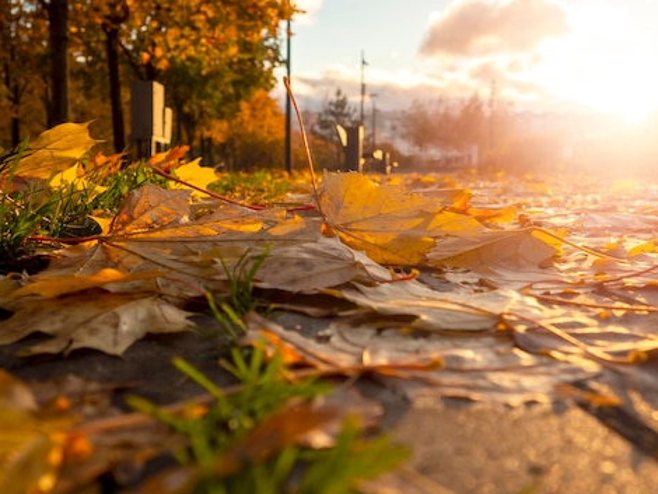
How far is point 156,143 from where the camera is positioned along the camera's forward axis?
7929mm

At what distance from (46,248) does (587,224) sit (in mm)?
2949

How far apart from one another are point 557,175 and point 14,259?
702 inches

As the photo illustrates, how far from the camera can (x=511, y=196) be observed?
7.66m

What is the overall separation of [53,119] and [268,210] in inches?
337

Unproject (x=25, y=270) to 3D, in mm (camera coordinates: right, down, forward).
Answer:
(-781, 61, 1617)

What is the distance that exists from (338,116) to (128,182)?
72738 millimetres

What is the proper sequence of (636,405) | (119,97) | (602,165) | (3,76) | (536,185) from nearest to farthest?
1. (636,405)
2. (536,185)
3. (119,97)
4. (3,76)
5. (602,165)

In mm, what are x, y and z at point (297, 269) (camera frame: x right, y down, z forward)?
(-73, 51, 1459)

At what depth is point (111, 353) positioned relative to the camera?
1044mm

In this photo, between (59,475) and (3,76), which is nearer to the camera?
(59,475)

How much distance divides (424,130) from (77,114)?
5401cm

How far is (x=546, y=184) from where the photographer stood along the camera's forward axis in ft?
37.7

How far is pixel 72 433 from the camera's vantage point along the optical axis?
717mm

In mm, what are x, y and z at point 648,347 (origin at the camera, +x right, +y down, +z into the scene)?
(549, 172, 1097)

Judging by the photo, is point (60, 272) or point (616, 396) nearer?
point (616, 396)

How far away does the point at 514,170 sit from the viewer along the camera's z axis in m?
22.2

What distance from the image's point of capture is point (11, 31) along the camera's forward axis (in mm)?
20331

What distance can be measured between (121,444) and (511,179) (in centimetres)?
1411

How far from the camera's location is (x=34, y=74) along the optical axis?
21.6 m

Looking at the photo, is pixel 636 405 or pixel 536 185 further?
pixel 536 185

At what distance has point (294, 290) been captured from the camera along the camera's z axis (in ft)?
4.59

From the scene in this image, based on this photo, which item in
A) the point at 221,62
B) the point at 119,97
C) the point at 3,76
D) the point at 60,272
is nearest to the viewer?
the point at 60,272
